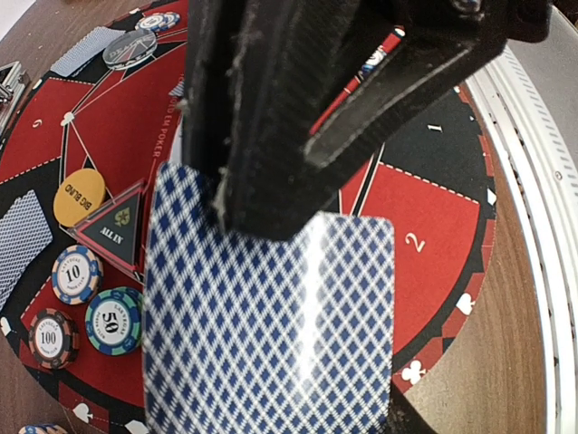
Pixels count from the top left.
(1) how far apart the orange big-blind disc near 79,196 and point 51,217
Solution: Approximately 32 mm
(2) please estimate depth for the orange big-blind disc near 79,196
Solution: Approximately 191 mm
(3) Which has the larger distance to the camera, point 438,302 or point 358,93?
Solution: Point 438,302
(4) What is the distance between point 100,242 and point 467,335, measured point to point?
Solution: Approximately 255 mm
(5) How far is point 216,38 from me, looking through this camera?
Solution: Approximately 49 mm
